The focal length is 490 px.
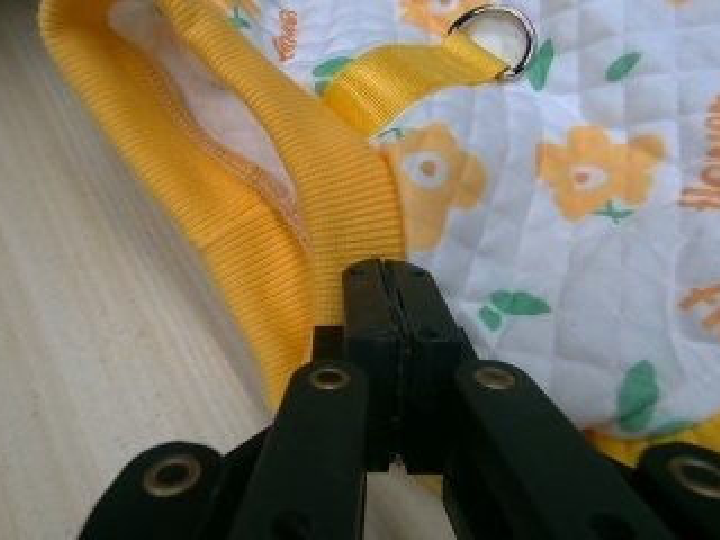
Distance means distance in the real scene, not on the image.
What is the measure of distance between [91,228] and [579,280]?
135 millimetres

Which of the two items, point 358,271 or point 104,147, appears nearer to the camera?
point 358,271

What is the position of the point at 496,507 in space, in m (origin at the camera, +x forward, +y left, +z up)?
(0.061, -0.017, -0.030)

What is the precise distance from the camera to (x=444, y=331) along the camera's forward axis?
7.5 centimetres

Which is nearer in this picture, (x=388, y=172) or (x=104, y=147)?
(x=388, y=172)

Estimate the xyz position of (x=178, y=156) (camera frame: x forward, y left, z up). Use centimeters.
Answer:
(11.5, 4.3, 2.7)

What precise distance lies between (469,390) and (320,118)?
0.062 m

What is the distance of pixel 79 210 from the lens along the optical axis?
0.489 ft

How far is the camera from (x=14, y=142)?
16.3cm

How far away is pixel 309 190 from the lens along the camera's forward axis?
0.095 metres

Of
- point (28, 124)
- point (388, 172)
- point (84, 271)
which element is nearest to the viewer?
point (388, 172)

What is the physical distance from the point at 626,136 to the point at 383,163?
2.68 inches

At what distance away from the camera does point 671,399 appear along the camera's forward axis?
3.46 inches

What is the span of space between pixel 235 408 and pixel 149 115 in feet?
0.245

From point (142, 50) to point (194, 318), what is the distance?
0.070 m

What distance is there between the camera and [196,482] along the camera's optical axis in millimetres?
55

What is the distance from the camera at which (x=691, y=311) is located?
91mm

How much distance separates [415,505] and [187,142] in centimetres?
10.0

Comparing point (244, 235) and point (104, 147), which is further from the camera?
point (104, 147)

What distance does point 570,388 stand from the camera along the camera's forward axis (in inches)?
3.53

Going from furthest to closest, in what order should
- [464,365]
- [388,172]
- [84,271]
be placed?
[84,271] → [388,172] → [464,365]

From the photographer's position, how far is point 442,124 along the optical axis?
0.373 feet

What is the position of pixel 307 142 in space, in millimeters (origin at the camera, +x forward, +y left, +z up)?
(97, 11, 25)
